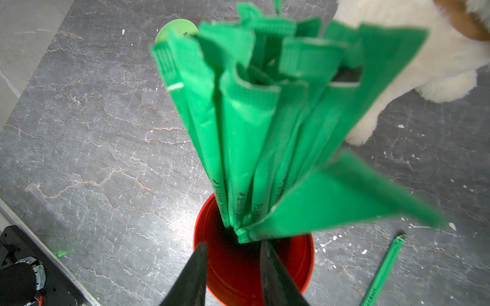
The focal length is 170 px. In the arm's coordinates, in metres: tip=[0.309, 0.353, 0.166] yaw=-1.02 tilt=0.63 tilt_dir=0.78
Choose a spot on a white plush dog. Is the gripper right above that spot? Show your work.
White plush dog: at (439, 72)
Spot straight below the gripper: (241, 240)
Gap right in the picture ≈ 0.158 m
Gap up in the picture ≈ 0.120 m
Picture right, in the arm's axes = (cos(yaw), sin(yaw)) = (cos(-1.02), sin(-1.02)) = (0.523, -0.852)
Picture up, in the arm's axes = (-sin(yaw), cos(yaw)) = (0.852, 0.523)
Move = gap right × picture right + gap up × picture up = 0.158 × (0.523, -0.852) + 0.120 × (0.852, 0.523) = (0.185, -0.072) m
New position = tip + move = (0.309, 0.353) + (0.185, -0.072) = (0.494, 0.281) m
Length of the move = √(0.185² + (-0.072)²) = 0.199 m
Lined up (within 0.02 m)? 0.199 ≥ 0.02, so no
